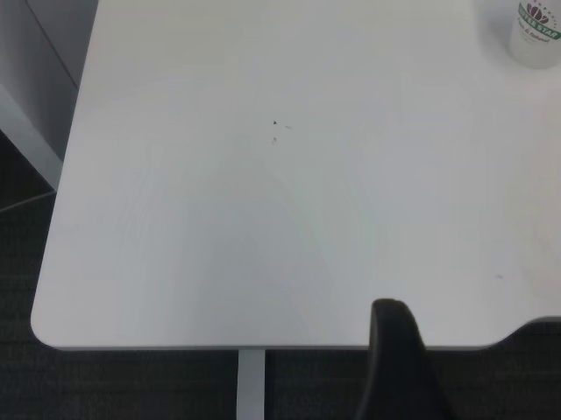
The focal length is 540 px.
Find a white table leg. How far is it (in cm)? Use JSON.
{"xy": [246, 391], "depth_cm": 127.2}
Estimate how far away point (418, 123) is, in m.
0.573
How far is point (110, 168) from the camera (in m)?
0.569
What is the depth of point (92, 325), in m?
0.497
